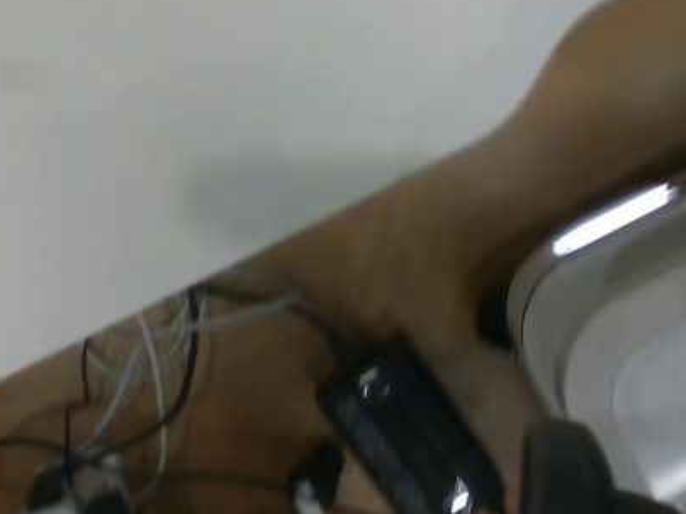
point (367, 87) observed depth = 0.40 m.
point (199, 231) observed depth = 0.40 m.
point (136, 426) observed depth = 1.01 m.
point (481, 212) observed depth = 0.95 m.
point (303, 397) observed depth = 1.01 m.
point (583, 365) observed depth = 0.63 m.
